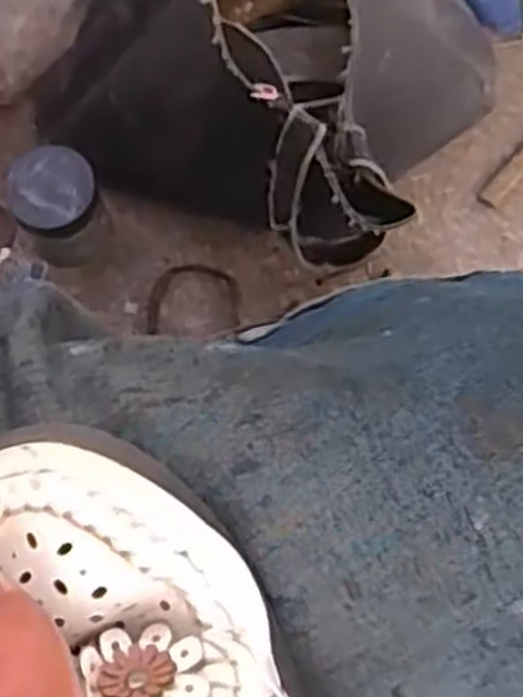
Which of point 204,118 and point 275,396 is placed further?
point 204,118

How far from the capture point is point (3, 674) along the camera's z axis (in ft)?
0.650

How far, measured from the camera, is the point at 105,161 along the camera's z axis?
0.664 meters

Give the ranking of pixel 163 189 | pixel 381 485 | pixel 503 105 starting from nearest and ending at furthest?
pixel 381 485 → pixel 163 189 → pixel 503 105

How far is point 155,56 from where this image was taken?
0.541 m

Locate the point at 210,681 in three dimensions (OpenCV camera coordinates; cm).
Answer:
(-1.2, 7.8, 22.0)

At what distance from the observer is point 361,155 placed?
1.658 ft

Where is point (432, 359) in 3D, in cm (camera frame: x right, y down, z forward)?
(5.2, 0.3, 28.0)

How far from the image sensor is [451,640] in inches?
10.32

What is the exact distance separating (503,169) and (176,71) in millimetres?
318

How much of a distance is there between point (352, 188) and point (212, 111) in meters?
0.092

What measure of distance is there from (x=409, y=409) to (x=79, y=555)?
0.327 ft

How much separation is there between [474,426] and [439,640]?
61 mm

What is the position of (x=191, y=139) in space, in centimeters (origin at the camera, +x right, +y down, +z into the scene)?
(-4.3, -12.7, 55.5)

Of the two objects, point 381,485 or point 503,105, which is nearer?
point 381,485

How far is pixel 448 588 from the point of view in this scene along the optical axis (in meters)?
0.255

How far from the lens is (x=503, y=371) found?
0.272 m

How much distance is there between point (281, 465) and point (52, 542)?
67 millimetres

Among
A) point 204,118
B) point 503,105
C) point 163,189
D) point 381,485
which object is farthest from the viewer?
point 503,105

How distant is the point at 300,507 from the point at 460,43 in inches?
19.14

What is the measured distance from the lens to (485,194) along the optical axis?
0.725 meters

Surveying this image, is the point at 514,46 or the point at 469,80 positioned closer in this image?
the point at 469,80

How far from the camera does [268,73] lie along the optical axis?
0.505 m
